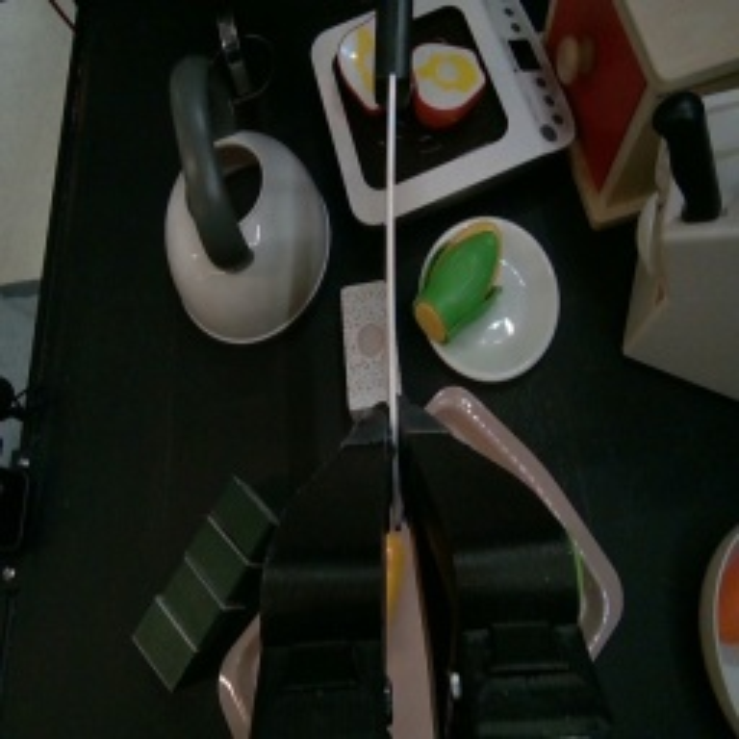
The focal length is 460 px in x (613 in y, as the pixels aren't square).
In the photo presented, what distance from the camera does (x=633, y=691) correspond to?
28.8cm

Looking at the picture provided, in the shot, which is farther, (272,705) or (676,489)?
(676,489)

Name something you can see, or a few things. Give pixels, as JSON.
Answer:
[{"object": "cleaver", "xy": [391, 232]}]

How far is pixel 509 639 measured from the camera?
7.1cm

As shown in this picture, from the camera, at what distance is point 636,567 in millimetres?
310

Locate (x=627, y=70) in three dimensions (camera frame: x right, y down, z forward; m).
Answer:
(0.187, -0.163, 0.325)

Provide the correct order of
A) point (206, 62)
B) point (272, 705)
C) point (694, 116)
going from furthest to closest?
point (206, 62), point (694, 116), point (272, 705)

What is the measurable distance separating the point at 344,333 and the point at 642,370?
0.765ft

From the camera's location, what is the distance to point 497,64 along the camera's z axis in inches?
16.33

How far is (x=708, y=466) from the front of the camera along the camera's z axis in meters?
0.32

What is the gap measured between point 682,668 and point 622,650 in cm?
3.6

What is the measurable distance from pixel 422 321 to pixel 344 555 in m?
0.29

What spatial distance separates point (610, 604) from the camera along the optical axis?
0.29 meters

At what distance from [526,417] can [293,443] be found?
185mm

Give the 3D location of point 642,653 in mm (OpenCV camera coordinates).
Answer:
(179, 139, 294)

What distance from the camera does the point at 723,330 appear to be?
0.936 feet

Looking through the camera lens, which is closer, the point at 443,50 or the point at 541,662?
the point at 541,662

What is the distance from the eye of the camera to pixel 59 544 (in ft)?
1.20
